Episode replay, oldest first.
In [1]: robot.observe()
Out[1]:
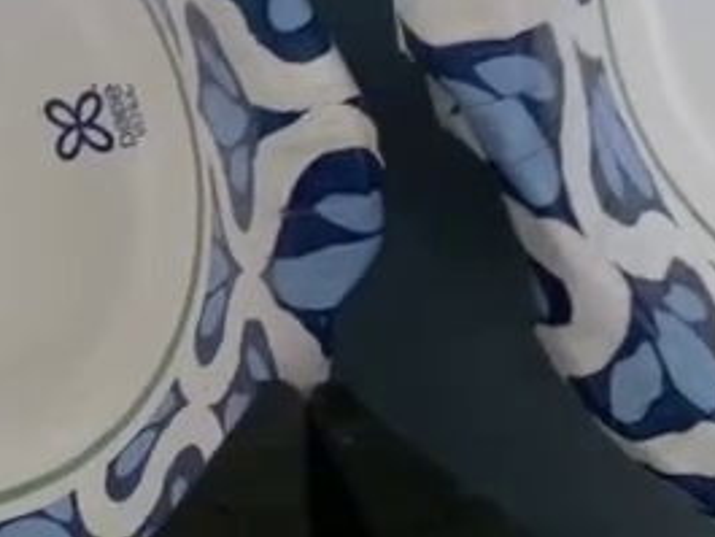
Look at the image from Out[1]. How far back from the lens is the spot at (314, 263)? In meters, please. approximately 0.13 m
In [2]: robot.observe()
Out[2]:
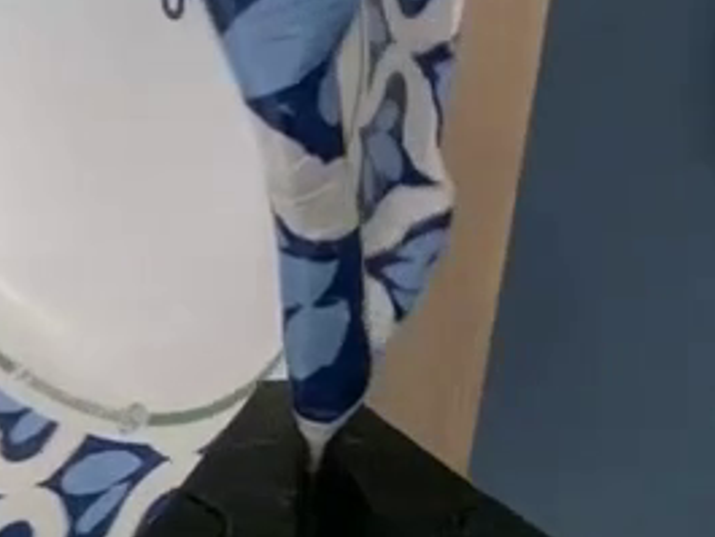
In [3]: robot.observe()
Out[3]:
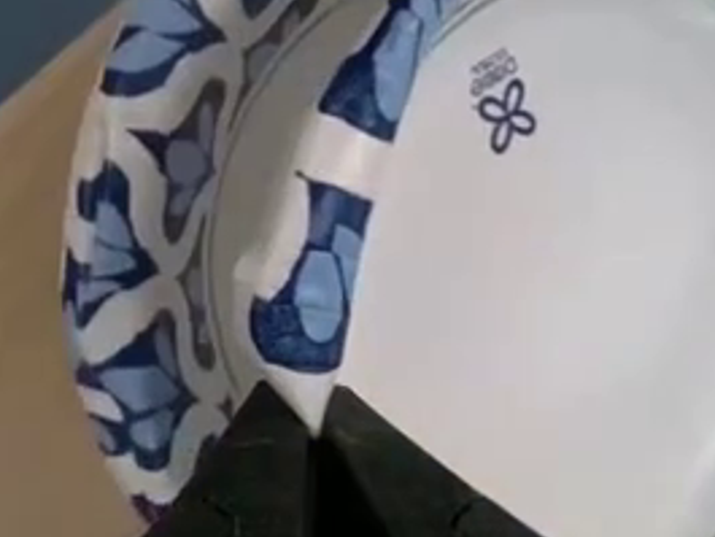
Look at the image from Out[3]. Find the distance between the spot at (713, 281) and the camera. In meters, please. approximately 0.18 m
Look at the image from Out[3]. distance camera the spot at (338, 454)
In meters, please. approximately 0.08 m
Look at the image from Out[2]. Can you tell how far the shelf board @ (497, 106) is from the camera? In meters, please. approximately 0.19 m
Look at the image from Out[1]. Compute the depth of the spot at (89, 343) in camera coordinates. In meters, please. approximately 0.16 m
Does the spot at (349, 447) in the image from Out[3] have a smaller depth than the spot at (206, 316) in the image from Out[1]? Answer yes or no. yes
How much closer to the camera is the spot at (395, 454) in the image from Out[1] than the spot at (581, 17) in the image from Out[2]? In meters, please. 0.24 m
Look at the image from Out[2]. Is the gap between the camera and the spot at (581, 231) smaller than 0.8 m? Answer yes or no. yes
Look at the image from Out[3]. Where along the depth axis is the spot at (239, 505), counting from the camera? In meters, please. approximately 0.07 m
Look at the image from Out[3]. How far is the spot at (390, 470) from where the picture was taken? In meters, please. approximately 0.08 m
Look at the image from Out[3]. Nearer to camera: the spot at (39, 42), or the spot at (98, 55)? the spot at (98, 55)
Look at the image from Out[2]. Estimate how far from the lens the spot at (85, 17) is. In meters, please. approximately 0.15 m
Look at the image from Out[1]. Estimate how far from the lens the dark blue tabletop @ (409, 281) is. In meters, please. approximately 0.16 m
